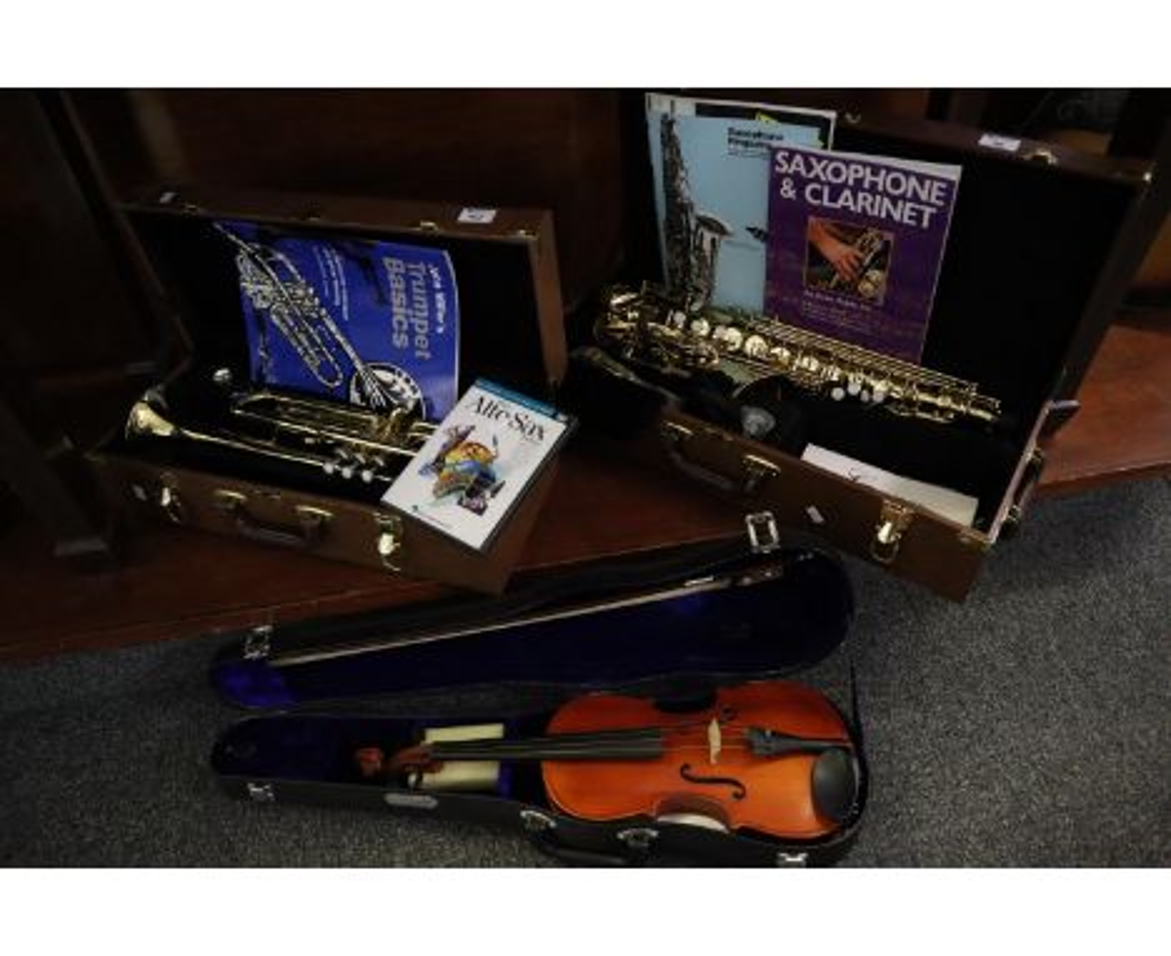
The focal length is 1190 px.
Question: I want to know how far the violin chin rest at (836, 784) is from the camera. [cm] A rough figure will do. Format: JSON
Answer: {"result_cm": 143}

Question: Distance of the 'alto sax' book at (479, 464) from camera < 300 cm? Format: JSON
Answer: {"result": true}

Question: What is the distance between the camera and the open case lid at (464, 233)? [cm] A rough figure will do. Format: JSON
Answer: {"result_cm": 130}

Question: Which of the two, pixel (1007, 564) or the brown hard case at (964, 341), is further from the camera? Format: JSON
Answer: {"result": "pixel (1007, 564)"}

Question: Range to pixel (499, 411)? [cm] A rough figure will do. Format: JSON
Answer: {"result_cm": 142}

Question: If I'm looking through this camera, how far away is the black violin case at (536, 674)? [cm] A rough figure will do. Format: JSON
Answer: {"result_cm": 152}

